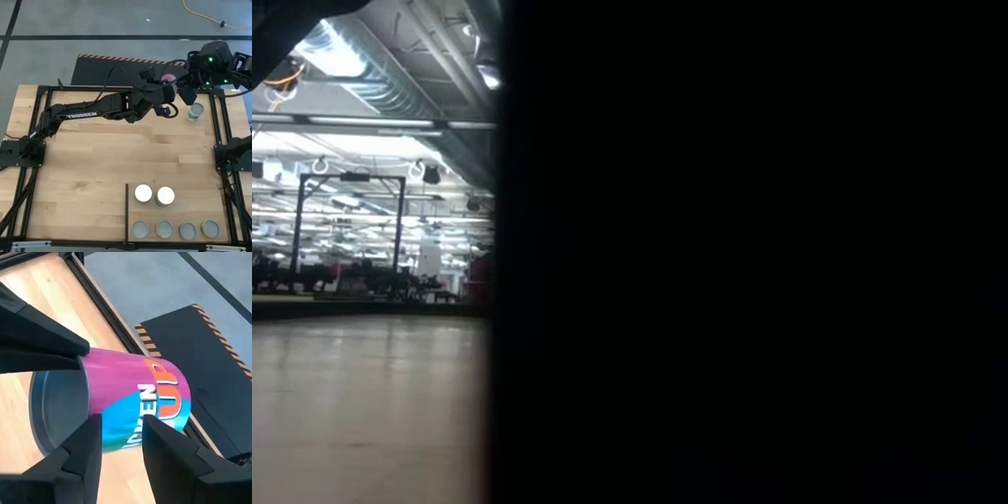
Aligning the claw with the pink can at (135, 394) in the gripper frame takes 9 mm right and 8 mm up.
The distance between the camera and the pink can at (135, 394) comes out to 123 mm.
